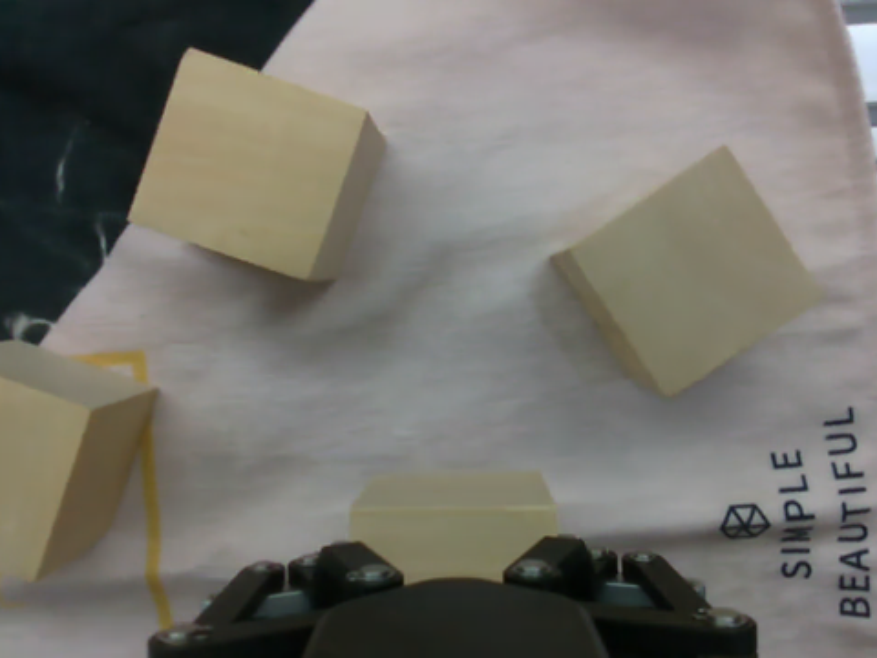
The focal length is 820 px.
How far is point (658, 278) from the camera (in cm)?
26.3
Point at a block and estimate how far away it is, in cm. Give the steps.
Location: (258, 163)
Edges: (230, 257), (290, 84)
Size in the image = sqrt((290 - 230)^2 + (257 - 84)^2) = 183 px
True size: about 5.8 cm
Depth = focal length * true size / size in the image = 820 * 5.8 / 183 = 26.0 cm
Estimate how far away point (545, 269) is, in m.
0.320
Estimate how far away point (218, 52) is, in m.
0.318
